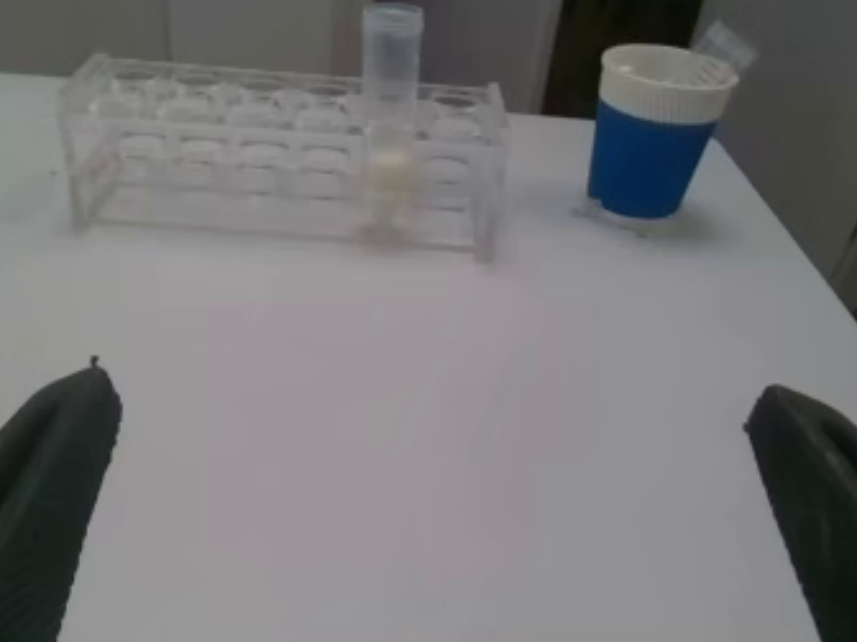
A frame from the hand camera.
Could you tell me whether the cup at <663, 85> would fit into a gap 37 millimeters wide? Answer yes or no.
no

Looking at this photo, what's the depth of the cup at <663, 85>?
That's 450 millimeters.

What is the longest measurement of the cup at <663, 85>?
Roughly 101 millimeters.

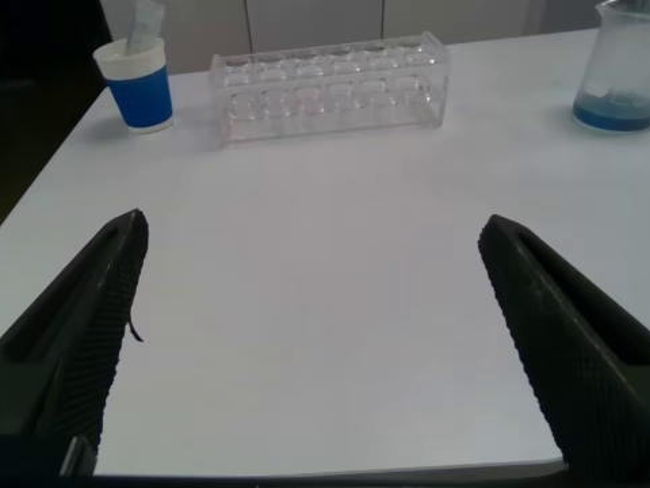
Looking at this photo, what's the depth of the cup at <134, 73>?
That's 469 millimeters.

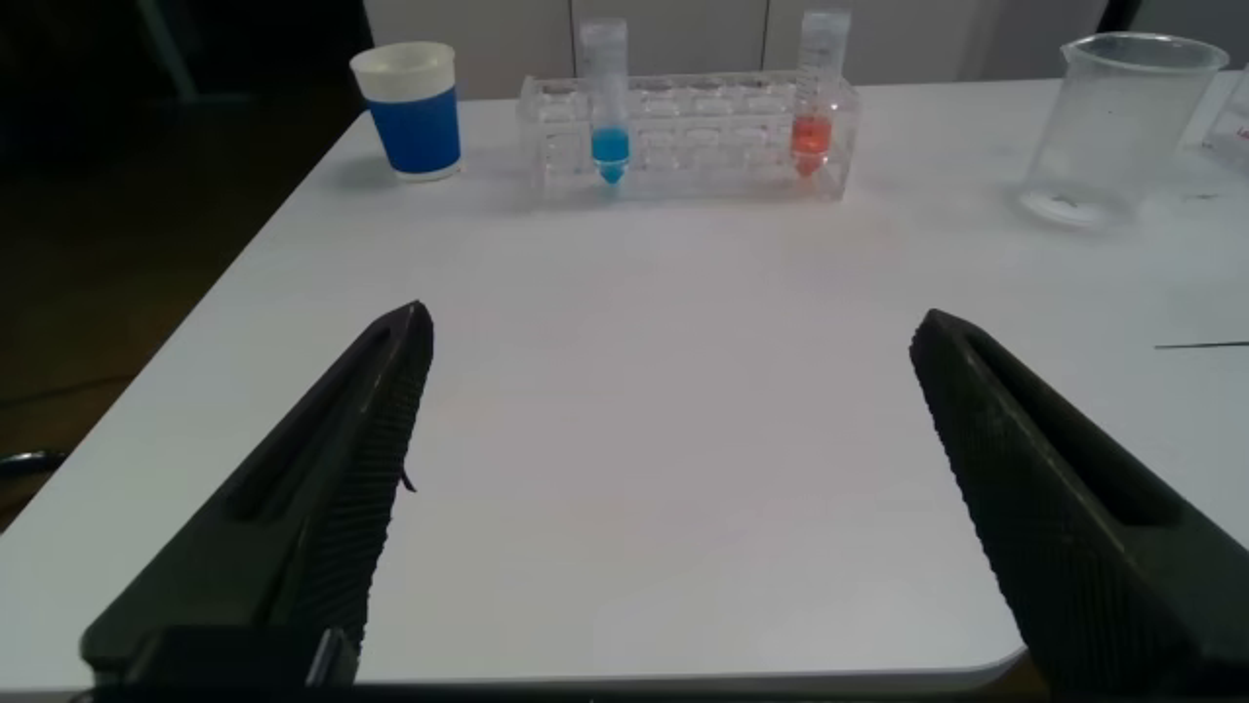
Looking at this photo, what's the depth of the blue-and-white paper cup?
That's 490 millimeters.

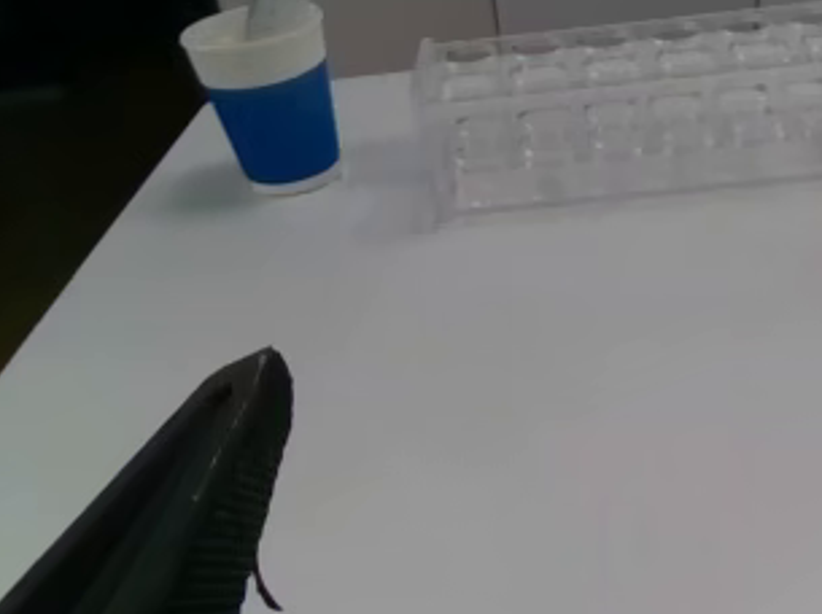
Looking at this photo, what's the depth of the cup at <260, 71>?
That's 464 millimeters.

